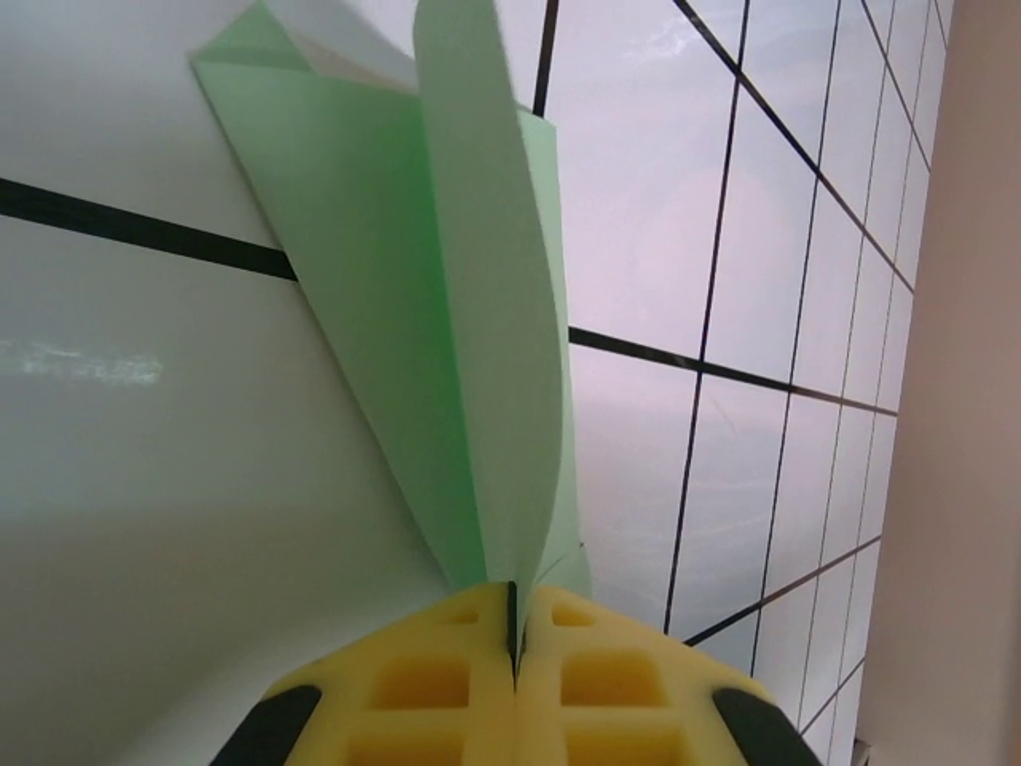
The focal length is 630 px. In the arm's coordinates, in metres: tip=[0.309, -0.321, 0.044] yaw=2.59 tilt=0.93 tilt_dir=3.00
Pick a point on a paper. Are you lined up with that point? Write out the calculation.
Paper: pixel (412, 206)
Spot straight below the gripper: (371, 558)
Offset right in the picture ≈ 0.008 m
Offset up in the picture ≈ 0.062 m
Picture right, in the arm's axes = (cos(yaw), sin(yaw)) = (cos(2.59), sin(2.59)) = (-0.852, 0.524)
Picture up, in the arm's axes = (-sin(yaw), cos(yaw)) = (-0.524, -0.852)
Move = offset right × picture right + offset up × picture up = 0.008 × (-0.852, 0.524) + 0.062 × (-0.524, -0.852) = (-0.039, -0.049) m
Target = tip + move = (0.309, -0.321) + (-0.039, -0.049) = (0.270, -0.370) m
Distance to move = √((-0.039)² + (-0.049)²) = 0.063 m
Lined up (within 0.02 m)? 0.063 ≥ 0.02, so no
